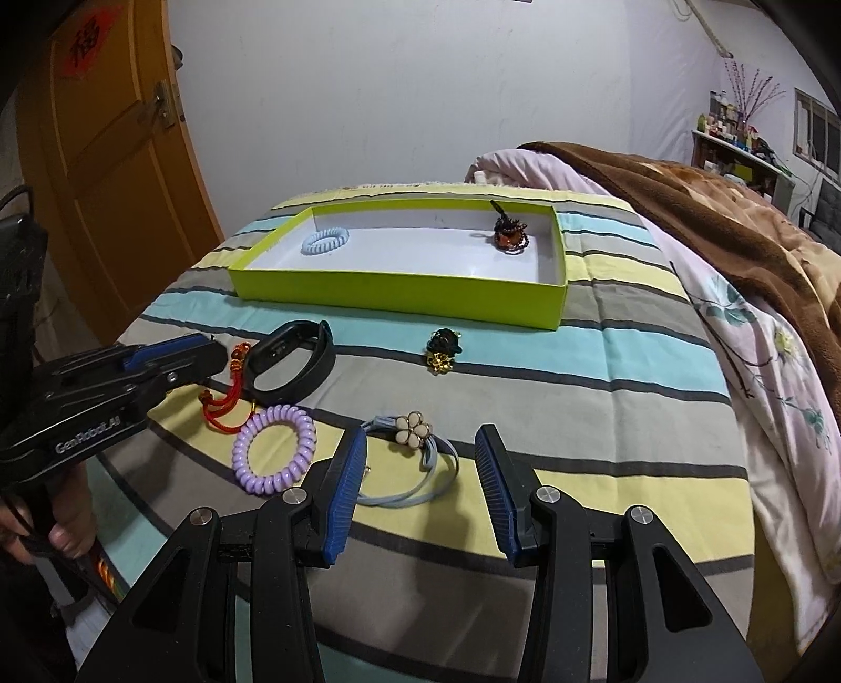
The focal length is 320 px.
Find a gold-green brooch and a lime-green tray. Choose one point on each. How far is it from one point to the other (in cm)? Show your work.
Gold-green brooch: pixel (444, 350), depth ≈ 18.4 cm
Lime-green tray: pixel (399, 299), depth ≈ 21.6 cm
Difference across the image ≈ 4.4 cm
Depth difference = 21.6 - 18.4 = 3.2 cm
Straight-line distance = √(difference across the image² + depth difference²) = √(4.4² + 3.2²) = 5.4 cm
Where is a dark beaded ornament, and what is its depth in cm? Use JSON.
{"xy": [510, 232], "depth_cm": 27.1}
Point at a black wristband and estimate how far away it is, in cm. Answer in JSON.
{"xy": [292, 358], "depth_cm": 20.7}
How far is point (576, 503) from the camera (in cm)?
7.1
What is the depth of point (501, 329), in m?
0.202
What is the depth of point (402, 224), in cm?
33.0
